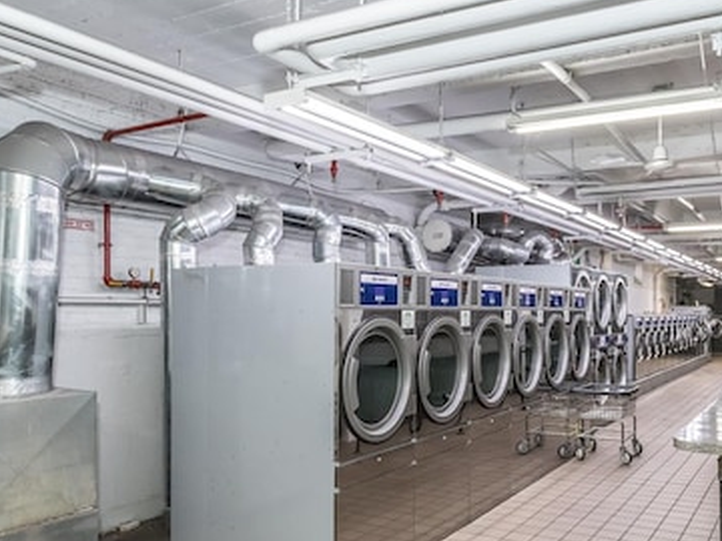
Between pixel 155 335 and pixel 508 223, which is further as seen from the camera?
pixel 508 223

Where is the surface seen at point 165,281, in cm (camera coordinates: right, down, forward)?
(-140, 9, 509)

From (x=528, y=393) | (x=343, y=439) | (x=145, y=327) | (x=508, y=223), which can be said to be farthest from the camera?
(x=508, y=223)

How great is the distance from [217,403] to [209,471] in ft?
1.43

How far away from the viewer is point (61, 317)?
4945 millimetres

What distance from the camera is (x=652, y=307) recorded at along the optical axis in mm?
17907

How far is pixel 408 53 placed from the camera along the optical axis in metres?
2.93

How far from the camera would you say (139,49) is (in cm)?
449

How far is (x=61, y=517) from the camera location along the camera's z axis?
387 cm

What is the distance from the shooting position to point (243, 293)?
432 cm

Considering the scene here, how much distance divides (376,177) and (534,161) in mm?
1742

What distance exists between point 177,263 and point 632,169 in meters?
5.28

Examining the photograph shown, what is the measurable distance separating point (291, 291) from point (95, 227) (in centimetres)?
198

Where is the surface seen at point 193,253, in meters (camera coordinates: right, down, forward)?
(-1.21, -0.12, 5.14)

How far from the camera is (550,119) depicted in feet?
13.4

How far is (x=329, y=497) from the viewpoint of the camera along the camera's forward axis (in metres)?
3.88

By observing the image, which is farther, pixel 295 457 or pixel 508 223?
pixel 508 223

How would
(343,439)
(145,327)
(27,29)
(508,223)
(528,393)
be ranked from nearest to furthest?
(27,29), (343,439), (145,327), (528,393), (508,223)

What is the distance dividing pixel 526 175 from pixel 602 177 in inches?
36.1

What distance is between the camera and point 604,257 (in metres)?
13.7

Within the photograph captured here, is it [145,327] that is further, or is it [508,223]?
[508,223]

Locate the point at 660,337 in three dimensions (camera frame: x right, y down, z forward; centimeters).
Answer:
(593, 134, 1367)

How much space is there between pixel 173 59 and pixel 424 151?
1787 mm
